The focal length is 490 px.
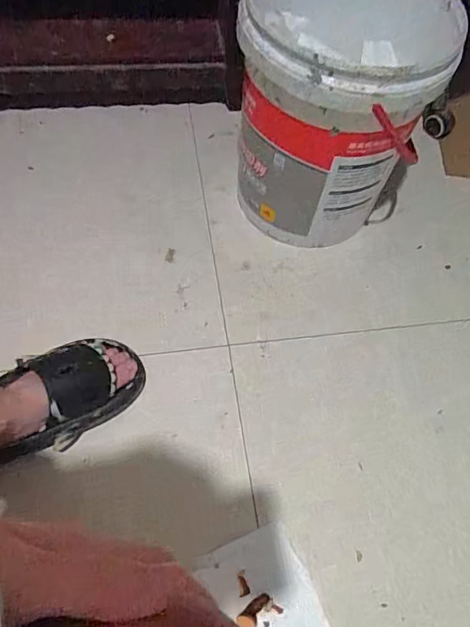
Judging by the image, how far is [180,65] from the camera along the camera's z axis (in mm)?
1003

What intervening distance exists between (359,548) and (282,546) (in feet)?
0.353

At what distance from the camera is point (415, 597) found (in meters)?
0.650

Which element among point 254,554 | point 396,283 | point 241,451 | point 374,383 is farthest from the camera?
point 396,283

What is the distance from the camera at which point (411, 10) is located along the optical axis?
2.461ft

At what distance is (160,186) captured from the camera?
3.171 feet

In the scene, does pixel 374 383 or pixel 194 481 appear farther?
pixel 374 383

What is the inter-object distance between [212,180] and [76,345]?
44.4 cm

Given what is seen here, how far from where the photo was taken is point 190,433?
0.735 metres

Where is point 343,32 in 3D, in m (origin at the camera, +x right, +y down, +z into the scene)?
(0.178, -0.460, 0.799)

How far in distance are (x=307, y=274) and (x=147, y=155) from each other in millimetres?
418

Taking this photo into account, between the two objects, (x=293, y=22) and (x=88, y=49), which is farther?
(x=88, y=49)

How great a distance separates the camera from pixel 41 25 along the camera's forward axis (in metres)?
0.935

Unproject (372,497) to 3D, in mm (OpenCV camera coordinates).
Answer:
(201, 270, 701)

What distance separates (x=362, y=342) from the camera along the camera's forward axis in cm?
83.2

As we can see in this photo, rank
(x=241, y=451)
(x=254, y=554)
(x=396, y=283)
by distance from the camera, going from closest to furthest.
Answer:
(x=254, y=554)
(x=241, y=451)
(x=396, y=283)

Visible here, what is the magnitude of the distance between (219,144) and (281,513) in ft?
2.549

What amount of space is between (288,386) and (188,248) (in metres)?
0.310

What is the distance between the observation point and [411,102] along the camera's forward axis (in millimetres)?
636

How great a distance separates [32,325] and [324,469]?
539mm

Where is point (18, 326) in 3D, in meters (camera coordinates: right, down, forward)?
(-0.372, 0.022, 0.844)

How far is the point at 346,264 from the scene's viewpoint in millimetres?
893

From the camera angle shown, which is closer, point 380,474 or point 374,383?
point 380,474
